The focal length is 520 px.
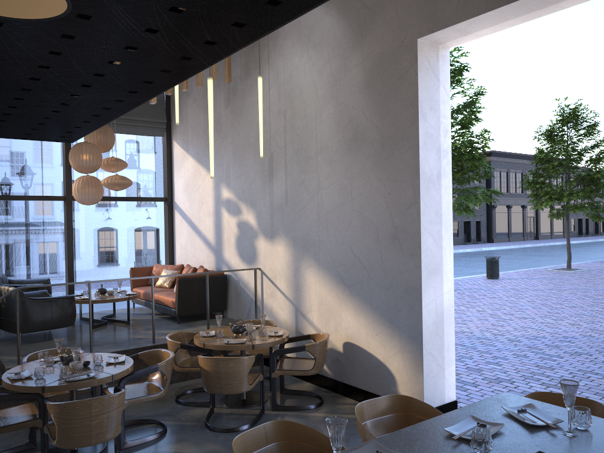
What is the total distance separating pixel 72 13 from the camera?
0.65m

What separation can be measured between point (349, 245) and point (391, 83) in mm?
1834

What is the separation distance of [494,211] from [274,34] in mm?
41890

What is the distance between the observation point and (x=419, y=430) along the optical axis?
2328 millimetres

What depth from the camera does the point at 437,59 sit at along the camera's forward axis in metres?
5.32

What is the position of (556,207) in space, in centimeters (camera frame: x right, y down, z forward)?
(2514, -189, 5168)

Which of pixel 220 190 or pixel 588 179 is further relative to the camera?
pixel 588 179

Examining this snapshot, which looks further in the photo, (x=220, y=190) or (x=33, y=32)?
(x=220, y=190)

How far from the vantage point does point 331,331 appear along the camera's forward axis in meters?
6.31

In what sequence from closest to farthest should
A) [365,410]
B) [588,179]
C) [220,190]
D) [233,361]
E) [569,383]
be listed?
1. [569,383]
2. [365,410]
3. [233,361]
4. [220,190]
5. [588,179]

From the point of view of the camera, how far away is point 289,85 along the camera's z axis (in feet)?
22.6

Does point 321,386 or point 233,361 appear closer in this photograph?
point 233,361

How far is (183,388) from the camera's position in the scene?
21.4ft

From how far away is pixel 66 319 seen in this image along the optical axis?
7.00 m

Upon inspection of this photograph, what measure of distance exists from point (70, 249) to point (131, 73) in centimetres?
891

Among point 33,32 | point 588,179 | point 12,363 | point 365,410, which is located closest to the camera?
point 33,32

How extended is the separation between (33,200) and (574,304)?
11.9m

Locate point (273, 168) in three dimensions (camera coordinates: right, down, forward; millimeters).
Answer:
(-396, -805, 7246)

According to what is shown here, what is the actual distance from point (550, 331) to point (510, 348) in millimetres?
1717

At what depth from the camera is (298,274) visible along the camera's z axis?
268 inches

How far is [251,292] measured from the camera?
7.79m

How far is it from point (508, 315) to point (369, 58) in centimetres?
765

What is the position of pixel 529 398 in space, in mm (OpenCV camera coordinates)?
(1182, 894, 2718)
